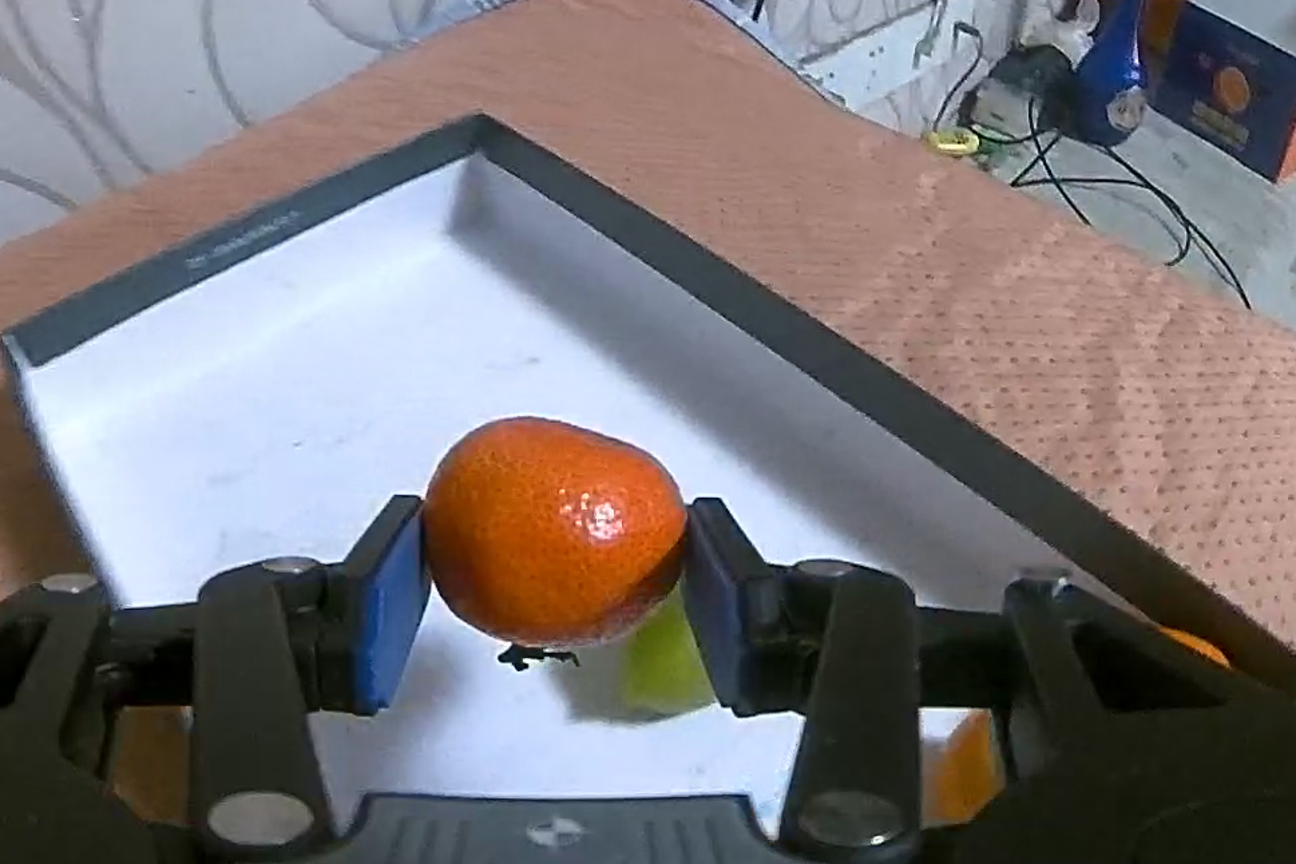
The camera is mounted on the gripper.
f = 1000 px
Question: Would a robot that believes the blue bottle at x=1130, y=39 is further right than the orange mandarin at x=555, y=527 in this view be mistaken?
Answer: no

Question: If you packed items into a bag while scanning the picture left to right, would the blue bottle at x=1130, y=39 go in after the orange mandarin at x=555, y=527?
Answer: yes

